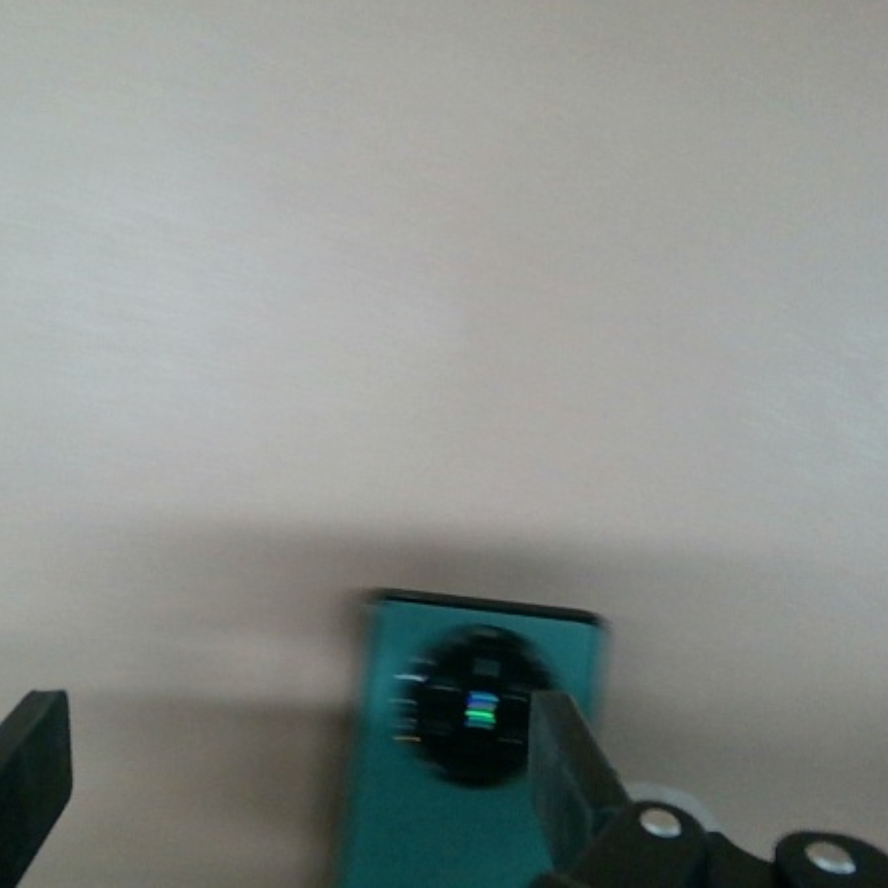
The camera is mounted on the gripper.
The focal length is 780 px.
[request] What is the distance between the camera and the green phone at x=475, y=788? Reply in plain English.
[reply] It's about 199 mm away.
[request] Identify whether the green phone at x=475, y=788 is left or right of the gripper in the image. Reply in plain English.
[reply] Should be right.
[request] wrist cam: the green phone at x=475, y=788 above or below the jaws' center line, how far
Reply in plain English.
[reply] Shift 37 mm down to line up.
